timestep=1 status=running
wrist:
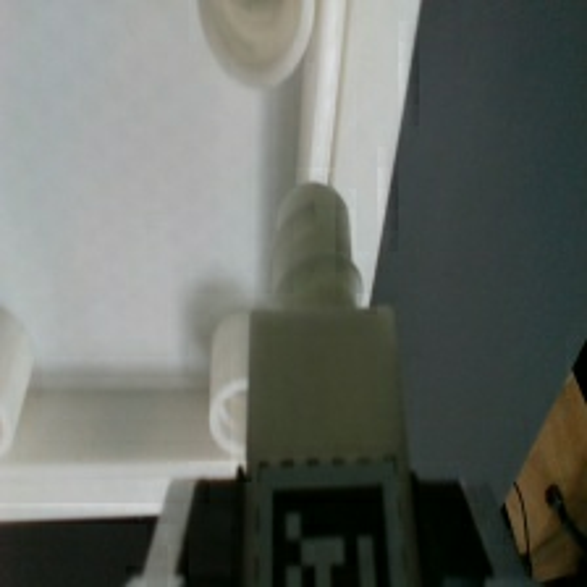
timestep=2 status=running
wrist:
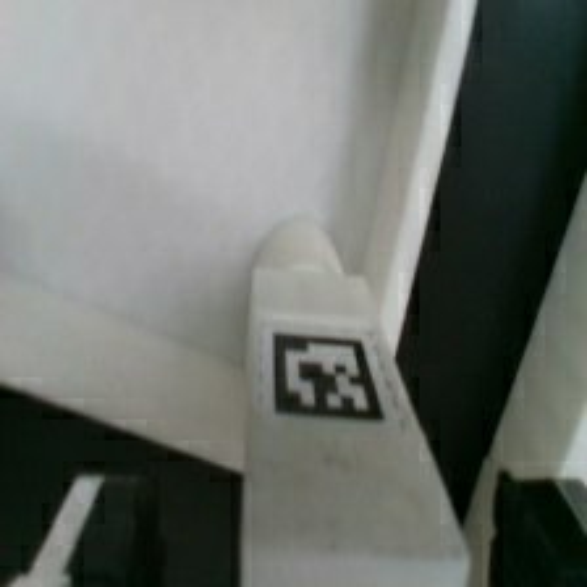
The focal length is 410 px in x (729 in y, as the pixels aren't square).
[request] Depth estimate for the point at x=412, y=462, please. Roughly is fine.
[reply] Roughly 0.07 m.
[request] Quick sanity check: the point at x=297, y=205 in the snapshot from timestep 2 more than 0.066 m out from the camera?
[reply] yep
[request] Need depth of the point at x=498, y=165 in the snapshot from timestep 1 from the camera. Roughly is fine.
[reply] It's 0.19 m away.
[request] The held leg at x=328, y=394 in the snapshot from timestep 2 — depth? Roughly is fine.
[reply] It's about 0.08 m away.
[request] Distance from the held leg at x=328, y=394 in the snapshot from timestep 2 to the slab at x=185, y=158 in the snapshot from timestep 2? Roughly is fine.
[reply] Roughly 0.08 m.
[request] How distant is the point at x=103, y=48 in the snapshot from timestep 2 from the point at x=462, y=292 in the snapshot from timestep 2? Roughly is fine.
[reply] About 0.13 m apart.
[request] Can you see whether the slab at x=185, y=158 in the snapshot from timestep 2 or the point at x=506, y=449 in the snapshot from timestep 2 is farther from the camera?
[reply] That's the point at x=506, y=449 in the snapshot from timestep 2.
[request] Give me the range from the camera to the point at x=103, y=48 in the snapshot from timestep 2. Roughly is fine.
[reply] Roughly 0.13 m from the viewpoint.
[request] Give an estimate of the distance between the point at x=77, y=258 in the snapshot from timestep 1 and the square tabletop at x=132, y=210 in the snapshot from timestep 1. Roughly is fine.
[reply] The distance is about 0.03 m.
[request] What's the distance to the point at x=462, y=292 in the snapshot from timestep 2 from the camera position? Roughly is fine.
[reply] Looks like 0.15 m.
